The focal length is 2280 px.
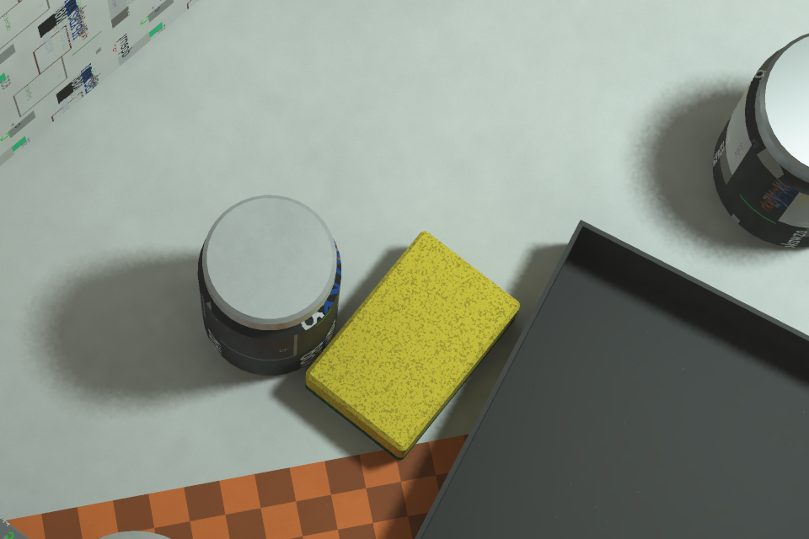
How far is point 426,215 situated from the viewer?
3.657 ft

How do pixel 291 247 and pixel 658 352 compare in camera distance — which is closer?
pixel 291 247

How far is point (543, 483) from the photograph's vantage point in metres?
1.079

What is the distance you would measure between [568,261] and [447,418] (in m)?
0.098

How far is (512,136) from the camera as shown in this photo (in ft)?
3.700

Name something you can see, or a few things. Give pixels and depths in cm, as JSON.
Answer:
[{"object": "sponge", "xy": [411, 345], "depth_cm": 106.9}]

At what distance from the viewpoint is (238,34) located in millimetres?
1134

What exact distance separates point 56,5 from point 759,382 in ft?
1.244

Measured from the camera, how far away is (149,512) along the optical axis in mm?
1068

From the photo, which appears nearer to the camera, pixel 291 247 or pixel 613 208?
pixel 291 247

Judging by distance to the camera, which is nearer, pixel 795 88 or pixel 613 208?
pixel 795 88

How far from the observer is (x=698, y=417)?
42.99 inches

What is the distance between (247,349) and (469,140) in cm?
17.0

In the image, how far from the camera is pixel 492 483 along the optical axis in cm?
107.8

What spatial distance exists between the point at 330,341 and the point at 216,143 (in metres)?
0.122

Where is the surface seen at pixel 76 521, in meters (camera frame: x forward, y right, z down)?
(1.065, -0.154, 0.118)

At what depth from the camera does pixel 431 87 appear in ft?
3.715

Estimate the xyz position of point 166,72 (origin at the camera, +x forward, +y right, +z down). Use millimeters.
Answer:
(1127, -118, -97)
